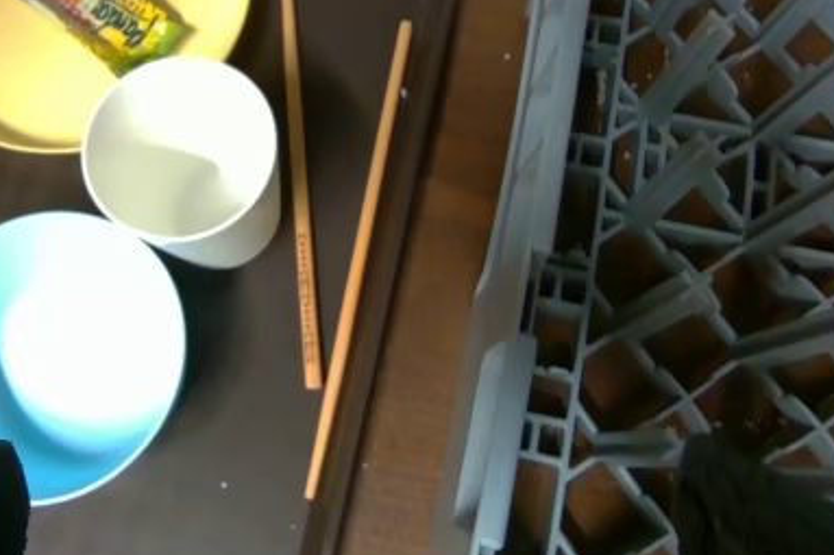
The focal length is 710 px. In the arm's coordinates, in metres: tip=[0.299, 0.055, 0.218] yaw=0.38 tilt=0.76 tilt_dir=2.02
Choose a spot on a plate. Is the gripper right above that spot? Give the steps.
Plate: pixel (16, 81)
Going straight down, the gripper lands at: (370, 493)
Offset right in the picture ≈ -0.188 m
Offset up in the picture ≈ 0.205 m
Picture right, in the arm's axes = (cos(yaw), sin(yaw)) = (cos(0.38), sin(0.38)) = (0.929, 0.371)
Picture up, in the arm's axes = (-sin(yaw), cos(yaw)) = (-0.371, 0.929)
Move = offset right × picture right + offset up × picture up = -0.188 × (0.929, 0.371) + 0.205 × (-0.371, 0.929) = (-0.251, 0.121) m
New position = tip + move = (0.299, 0.055) + (-0.251, 0.121) = (0.048, 0.176) m
Distance to move = √((-0.251)² + 0.121²) = 0.279 m
Lined up (within 0.02 m)? 0.279 ≥ 0.02, so no
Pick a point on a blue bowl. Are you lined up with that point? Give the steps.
Blue bowl: pixel (53, 255)
Going straight down, the gripper lands at: (370, 493)
Offset right in the picture ≈ -0.144 m
Offset up in the picture ≈ 0.101 m
Picture right, in the arm's axes = (cos(yaw), sin(yaw)) = (cos(0.38), sin(0.38)) = (0.929, 0.371)
Picture up, in the arm's axes = (-sin(yaw), cos(yaw)) = (-0.371, 0.929)
Move = offset right × picture right + offset up × picture up = -0.144 × (0.929, 0.371) + 0.101 × (-0.371, 0.929) = (-0.171, 0.040) m
New position = tip + move = (0.299, 0.055) + (-0.171, 0.040) = (0.128, 0.095) m
Distance to move = √((-0.171)² + 0.040²) = 0.176 m
Lined up (within 0.02 m)? 0.176 ≥ 0.02, so no
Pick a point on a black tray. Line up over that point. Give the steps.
Black tray: pixel (179, 553)
Going straight down, the gripper lands at: (370, 493)
Offset right in the picture ≈ -0.083 m
Offset up in the picture ≈ -0.026 m
Picture right, in the arm's axes = (cos(yaw), sin(yaw)) = (cos(0.38), sin(0.38)) = (0.929, 0.371)
Picture up, in the arm's axes = (-sin(yaw), cos(yaw)) = (-0.371, 0.929)
Move = offset right × picture right + offset up × picture up = -0.083 × (0.929, 0.371) + (-0.026) × (-0.371, 0.929) = (-0.067, -0.055) m
New position = tip + move = (0.299, 0.055) + (-0.067, -0.055) = (0.232, 0.000) m
Distance to move = √((-0.067)² + (-0.055)²) = 0.087 m
Already lined up (within 0.02 m)? 0.087 ≥ 0.02, so no
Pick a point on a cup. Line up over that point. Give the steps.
Cup: pixel (179, 151)
Going straight down, the gripper lands at: (370, 493)
Offset right in the picture ≈ -0.088 m
Offset up in the picture ≈ 0.151 m
Picture right, in the arm's axes = (cos(yaw), sin(yaw)) = (cos(0.38), sin(0.38)) = (0.929, 0.371)
Picture up, in the arm's axes = (-sin(yaw), cos(yaw)) = (-0.371, 0.929)
Move = offset right × picture right + offset up × picture up = -0.088 × (0.929, 0.371) + 0.151 × (-0.371, 0.929) = (-0.138, 0.108) m
New position = tip + move = (0.299, 0.055) + (-0.138, 0.108) = (0.161, 0.163) m
Distance to move = √((-0.138)² + 0.108²) = 0.175 m
Already lined up (within 0.02 m)? 0.175 ≥ 0.02, so no
